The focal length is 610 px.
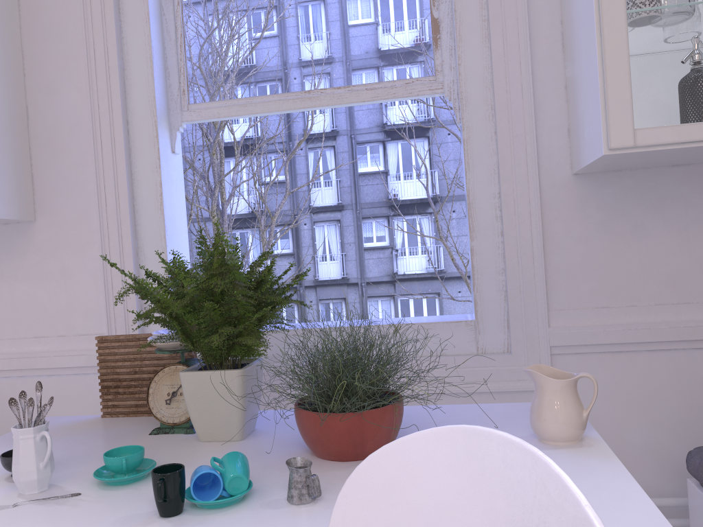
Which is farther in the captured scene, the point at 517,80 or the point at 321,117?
the point at 321,117

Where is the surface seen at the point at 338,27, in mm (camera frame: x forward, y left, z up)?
(2088, 44, 809)

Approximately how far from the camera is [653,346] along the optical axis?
180 cm

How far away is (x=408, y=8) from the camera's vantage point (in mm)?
2049

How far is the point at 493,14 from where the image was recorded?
1863mm

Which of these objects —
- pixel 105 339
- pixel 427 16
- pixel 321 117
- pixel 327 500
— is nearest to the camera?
pixel 327 500

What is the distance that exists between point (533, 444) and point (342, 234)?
13.6ft

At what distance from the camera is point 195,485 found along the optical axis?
1101mm

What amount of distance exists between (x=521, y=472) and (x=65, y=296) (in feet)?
6.26

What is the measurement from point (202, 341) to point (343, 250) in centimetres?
397

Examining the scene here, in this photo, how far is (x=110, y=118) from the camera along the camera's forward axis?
2.07 m

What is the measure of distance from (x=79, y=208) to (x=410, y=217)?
11.4ft

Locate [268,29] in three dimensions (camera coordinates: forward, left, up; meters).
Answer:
(2.13, 0.29, 0.82)

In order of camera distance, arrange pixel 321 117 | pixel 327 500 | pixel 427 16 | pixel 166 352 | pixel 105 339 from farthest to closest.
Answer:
1. pixel 321 117
2. pixel 427 16
3. pixel 105 339
4. pixel 166 352
5. pixel 327 500

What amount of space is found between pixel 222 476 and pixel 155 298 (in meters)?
0.48

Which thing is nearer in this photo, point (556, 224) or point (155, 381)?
point (155, 381)

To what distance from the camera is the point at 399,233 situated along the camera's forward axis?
17.3 ft

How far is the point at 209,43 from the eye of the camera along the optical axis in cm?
216

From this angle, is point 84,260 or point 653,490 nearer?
point 653,490

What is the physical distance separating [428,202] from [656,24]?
149 inches

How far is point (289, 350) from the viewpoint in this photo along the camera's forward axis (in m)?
2.03

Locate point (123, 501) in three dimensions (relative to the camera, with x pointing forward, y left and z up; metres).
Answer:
(1.11, 0.42, -0.43)

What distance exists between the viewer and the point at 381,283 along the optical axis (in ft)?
17.4
